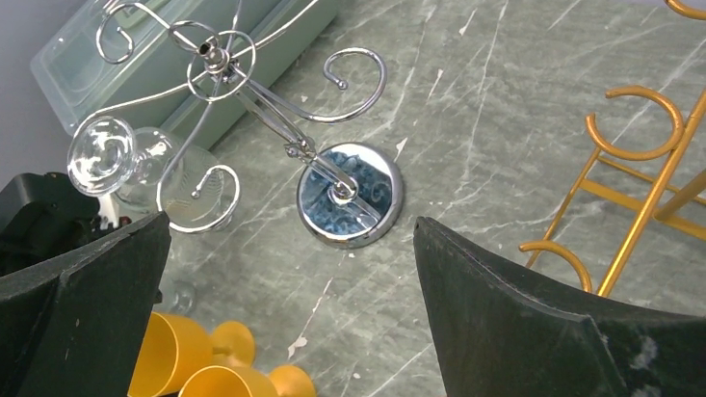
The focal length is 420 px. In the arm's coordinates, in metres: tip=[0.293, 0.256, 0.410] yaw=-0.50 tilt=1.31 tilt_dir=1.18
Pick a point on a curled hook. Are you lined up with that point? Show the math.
Curled hook: pixel (681, 9)
Going straight down, the gripper lands at: (435, 315)
Error right in the image ≈ 0.163 m
Error up in the image ≈ 0.100 m
Image right, in the arm's axes = (cos(yaw), sin(yaw)) = (cos(-0.50), sin(-0.50)) = (0.878, -0.479)
Image up, in the arm's axes = (-sin(yaw), cos(yaw)) = (0.479, 0.878)
Move = error right * image right + error up * image up = 0.163 * (0.878, -0.479) + 0.100 * (0.479, 0.878) = (0.191, 0.010) m
New position = tip + move = (0.293, 0.256) + (0.191, 0.010) = (0.484, 0.266) m
Distance to move = sqrt(0.191^2 + 0.010^2) = 0.191 m
Lined up (within 0.02 m)? 0.191 >= 0.02, so no
